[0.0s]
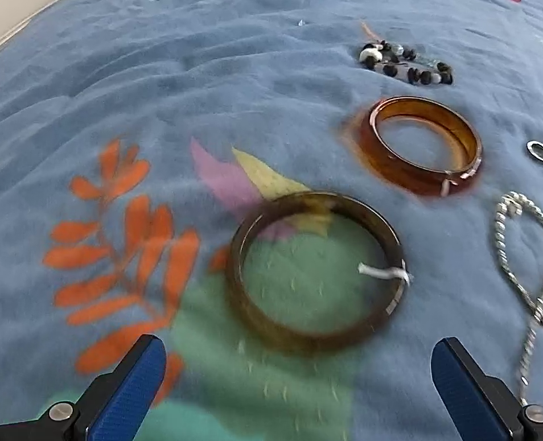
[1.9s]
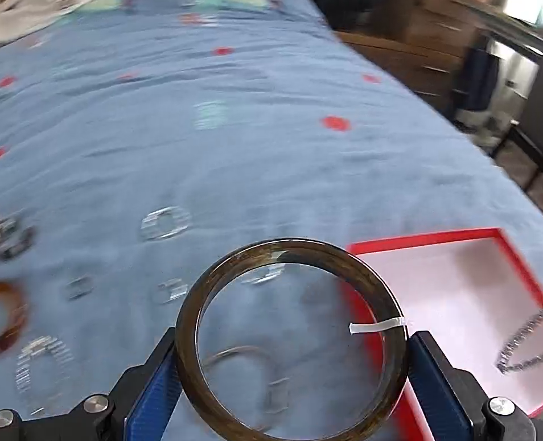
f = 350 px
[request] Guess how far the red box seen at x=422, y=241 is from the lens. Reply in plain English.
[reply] Roughly 33.1 centimetres from the viewpoint.
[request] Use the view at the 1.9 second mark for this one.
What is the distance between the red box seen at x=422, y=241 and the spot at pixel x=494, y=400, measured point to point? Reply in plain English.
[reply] Roughly 28.4 centimetres in a straight line.
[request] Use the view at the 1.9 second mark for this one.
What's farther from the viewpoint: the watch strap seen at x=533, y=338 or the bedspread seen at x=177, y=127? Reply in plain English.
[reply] It would be the bedspread.
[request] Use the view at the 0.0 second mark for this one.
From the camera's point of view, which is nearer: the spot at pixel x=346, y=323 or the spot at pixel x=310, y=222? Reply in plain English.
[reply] It's the spot at pixel x=346, y=323.
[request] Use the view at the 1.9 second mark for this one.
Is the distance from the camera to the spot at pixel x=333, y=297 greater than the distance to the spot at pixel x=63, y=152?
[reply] No.
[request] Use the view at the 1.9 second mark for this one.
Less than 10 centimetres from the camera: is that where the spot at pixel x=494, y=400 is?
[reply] Yes.
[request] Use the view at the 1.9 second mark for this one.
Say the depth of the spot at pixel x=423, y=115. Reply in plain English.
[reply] 65.7 centimetres or so.
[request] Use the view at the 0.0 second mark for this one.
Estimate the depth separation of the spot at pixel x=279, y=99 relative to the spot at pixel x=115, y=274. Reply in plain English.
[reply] About 6.1 centimetres.
